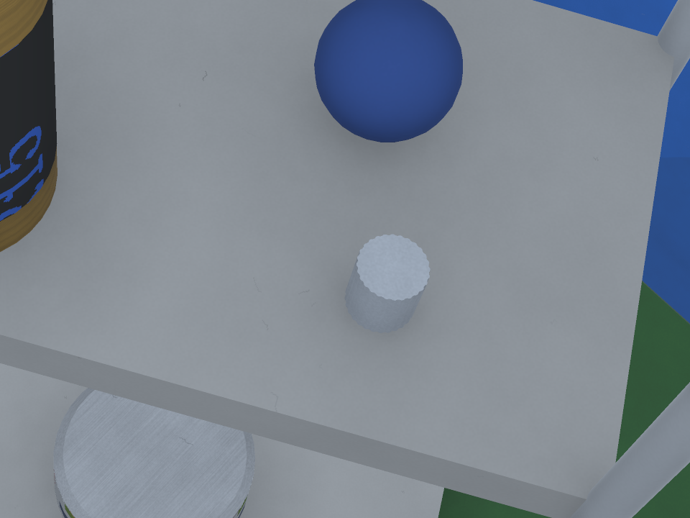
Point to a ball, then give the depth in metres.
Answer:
(388, 68), 0.367 metres

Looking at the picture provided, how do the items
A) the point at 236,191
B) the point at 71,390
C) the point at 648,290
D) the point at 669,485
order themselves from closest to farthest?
the point at 236,191, the point at 71,390, the point at 669,485, the point at 648,290

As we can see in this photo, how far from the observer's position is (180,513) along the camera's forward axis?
1.963ft

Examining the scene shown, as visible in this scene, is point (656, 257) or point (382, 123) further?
point (656, 257)

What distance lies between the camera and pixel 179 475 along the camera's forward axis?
1.988 ft

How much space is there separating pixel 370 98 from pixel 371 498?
0.318m

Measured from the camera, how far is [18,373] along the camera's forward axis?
0.653 meters

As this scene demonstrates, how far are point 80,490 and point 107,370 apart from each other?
25.3 cm

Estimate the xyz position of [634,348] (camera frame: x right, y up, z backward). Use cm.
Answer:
(14.6, -4.5, -73.1)

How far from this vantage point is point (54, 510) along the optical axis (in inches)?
24.66

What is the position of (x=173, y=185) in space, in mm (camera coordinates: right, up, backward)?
(-45, 20, -382)

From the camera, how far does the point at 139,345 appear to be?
0.359m

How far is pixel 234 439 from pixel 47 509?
0.289 ft

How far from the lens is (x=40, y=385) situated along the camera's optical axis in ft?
2.141

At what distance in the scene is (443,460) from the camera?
358 mm

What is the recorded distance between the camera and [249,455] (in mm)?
616

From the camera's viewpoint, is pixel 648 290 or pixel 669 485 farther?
pixel 648 290

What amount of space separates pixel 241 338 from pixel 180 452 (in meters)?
0.258
